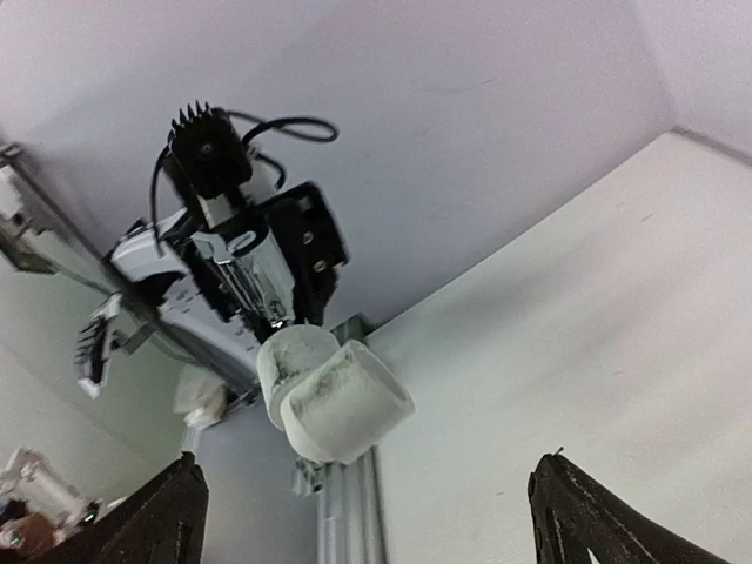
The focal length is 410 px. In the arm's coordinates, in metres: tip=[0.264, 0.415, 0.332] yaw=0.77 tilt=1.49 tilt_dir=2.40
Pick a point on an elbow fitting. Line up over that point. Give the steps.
Elbow fitting: pixel (335, 394)
Spot straight below the gripper: below the picture
Error right in the picture ≈ -0.018 m
Error up in the picture ≈ 0.043 m
Picture right, in the arm's axes = (cos(yaw), sin(yaw)) = (cos(0.77), sin(0.77)) = (0.718, 0.696)
Picture up, in the arm's axes = (-sin(yaw), cos(yaw)) = (-0.696, 0.718)
Move = error right × picture right + error up × picture up = -0.018 × (0.718, 0.696) + 0.043 × (-0.696, 0.718) = (-0.043, 0.018) m
New position = tip + move = (0.264, 0.415) + (-0.043, 0.018) = (0.221, 0.433) m
Distance to move = √((-0.043)² + 0.018²) = 0.047 m
Lined up before moving (within 0.02 m)? 0.047 ≥ 0.02, so no
